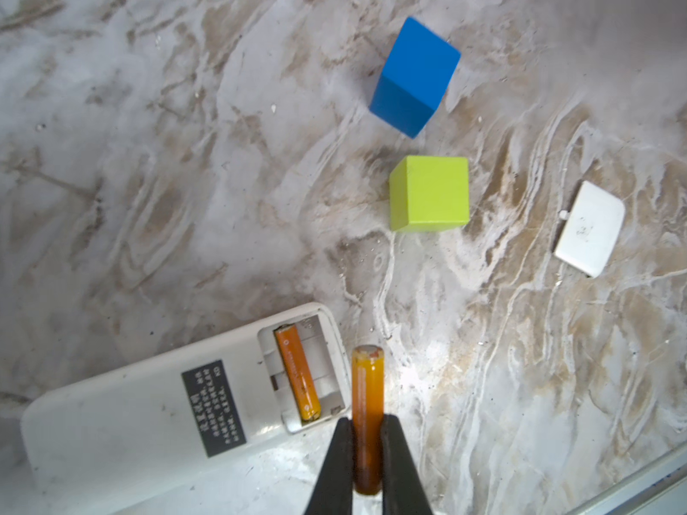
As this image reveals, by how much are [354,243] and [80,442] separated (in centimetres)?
14.2

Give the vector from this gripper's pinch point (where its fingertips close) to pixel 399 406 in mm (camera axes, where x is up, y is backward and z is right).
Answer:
(-22, -64, 25)

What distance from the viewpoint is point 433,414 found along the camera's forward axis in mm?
157

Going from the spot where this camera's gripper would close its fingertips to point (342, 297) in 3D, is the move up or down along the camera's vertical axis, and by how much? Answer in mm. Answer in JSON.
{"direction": "up", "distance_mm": 34}

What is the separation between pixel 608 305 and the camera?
0.17 m

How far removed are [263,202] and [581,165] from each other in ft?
0.63

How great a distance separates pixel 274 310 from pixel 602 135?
224 millimetres

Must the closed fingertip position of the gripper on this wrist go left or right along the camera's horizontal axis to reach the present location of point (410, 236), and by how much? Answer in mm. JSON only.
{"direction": "right", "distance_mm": 31}

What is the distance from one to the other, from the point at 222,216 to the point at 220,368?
68 millimetres

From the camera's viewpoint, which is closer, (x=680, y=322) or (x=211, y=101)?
(x=211, y=101)

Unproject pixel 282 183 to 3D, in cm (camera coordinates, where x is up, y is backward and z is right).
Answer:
(3.5, -15.4, -3.1)

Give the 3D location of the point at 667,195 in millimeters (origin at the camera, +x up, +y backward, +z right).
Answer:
(38, -179, 215)

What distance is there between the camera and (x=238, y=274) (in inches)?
5.91

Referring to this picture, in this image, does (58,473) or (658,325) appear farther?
(658,325)

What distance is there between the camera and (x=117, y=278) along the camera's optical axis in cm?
14.5

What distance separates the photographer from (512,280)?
16.5cm

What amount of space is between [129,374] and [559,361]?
22.7 centimetres

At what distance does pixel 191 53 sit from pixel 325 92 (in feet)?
0.22

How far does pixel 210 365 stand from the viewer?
130 millimetres

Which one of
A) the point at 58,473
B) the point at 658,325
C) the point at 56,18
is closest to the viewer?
the point at 58,473

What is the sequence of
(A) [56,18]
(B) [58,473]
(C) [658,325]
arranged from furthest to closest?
(C) [658,325], (A) [56,18], (B) [58,473]

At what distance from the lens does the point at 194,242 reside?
0.488 ft

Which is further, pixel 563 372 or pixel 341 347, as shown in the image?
pixel 563 372

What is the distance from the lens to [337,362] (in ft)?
0.45

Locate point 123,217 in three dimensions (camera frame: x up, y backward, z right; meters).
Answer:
(0.017, -0.146, -0.103)

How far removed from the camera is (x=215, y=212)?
0.493ft

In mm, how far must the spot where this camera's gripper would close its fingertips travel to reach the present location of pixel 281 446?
77
